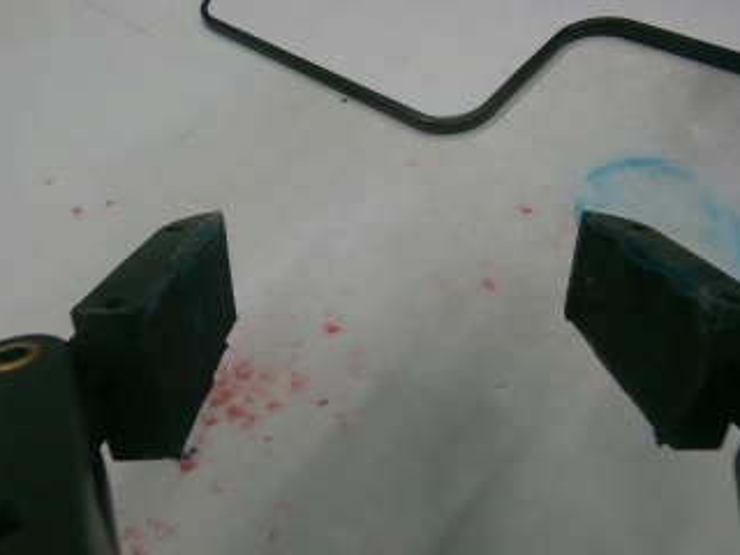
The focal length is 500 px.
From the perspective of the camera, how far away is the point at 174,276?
0.276 ft

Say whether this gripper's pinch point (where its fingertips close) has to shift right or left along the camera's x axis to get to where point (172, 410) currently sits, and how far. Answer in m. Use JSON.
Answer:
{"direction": "left", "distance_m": 0.038}

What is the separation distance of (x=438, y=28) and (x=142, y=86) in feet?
0.421

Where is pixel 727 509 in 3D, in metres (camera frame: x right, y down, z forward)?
(0.076, 0.049, 0.104)

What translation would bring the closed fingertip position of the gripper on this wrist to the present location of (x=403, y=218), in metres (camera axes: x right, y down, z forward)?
(0.005, -0.014, 0.050)

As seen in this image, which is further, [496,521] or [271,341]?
[271,341]

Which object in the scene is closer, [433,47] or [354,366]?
[354,366]

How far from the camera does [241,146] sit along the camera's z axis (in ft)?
0.613

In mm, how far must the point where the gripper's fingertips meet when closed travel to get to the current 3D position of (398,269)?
41

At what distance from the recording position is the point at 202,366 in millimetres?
94

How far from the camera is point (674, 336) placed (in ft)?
0.249

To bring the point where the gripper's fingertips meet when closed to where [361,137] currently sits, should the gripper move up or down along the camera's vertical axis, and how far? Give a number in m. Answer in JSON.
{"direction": "up", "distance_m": 0.046}

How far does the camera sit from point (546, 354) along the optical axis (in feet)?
0.420

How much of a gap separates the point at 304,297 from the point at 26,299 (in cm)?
9.3

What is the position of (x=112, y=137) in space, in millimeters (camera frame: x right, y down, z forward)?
(-104, -56, 202)

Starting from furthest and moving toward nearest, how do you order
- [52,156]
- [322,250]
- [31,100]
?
[31,100], [52,156], [322,250]

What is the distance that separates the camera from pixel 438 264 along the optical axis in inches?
5.79

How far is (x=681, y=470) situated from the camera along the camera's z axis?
110 mm

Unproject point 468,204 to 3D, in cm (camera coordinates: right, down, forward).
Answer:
(3.1, -2.3, 15.7)

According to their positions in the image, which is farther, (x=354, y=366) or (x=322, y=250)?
(x=322, y=250)

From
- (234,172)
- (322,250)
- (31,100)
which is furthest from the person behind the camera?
(31,100)

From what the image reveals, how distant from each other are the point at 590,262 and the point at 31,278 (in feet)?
0.562

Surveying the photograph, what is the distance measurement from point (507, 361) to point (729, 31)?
15.0 cm

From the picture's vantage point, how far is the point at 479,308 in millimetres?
138

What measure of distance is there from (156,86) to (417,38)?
0.113 m

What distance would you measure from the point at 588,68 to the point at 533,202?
67 millimetres

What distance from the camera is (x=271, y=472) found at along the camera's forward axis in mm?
122
